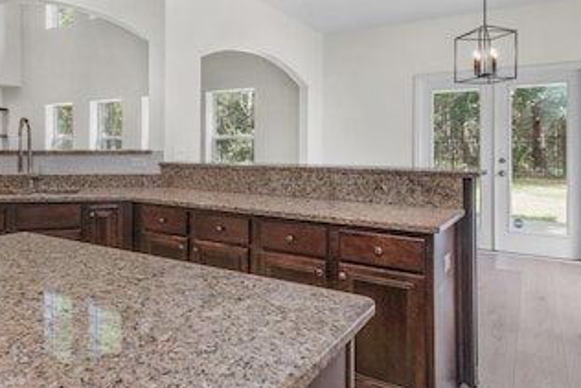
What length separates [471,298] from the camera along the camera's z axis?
2.70 meters

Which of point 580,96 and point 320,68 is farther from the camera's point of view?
point 320,68

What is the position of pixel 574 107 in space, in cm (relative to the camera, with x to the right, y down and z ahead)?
(280, -94, 561)

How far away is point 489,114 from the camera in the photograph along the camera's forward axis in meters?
5.92

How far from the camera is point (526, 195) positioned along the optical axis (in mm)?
5894

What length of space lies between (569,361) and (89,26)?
6.58m

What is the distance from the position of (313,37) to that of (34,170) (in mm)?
4090

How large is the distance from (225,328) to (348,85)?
5914 millimetres

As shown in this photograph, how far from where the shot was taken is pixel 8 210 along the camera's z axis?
2805 millimetres

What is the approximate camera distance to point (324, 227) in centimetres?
241

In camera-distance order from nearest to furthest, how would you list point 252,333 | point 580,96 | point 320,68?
point 252,333, point 580,96, point 320,68

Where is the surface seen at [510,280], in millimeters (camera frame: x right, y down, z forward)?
(1852, 717, 4902)

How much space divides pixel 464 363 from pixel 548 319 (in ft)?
4.62

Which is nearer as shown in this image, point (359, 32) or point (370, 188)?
point (370, 188)

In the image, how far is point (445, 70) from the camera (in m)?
5.96

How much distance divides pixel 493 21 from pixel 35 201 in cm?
517

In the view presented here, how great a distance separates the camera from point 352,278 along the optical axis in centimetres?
236

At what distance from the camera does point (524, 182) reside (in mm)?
5884

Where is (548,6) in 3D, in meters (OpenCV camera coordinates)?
(2.59, -1.99, 5.52)

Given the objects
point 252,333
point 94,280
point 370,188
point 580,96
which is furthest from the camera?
point 580,96

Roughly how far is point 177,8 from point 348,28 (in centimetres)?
307

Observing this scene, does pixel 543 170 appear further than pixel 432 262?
Yes

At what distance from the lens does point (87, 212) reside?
299 cm
